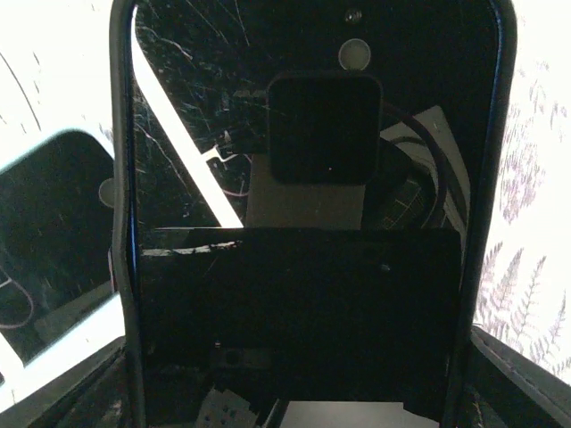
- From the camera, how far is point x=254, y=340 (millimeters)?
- 80 mm
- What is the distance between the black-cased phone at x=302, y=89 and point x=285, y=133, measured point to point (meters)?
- 0.008 m
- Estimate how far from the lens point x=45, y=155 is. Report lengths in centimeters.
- 16.0 cm
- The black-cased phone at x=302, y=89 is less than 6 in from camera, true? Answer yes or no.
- Yes
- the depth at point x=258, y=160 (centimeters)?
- 7.3 cm
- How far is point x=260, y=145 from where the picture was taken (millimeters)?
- 72 mm
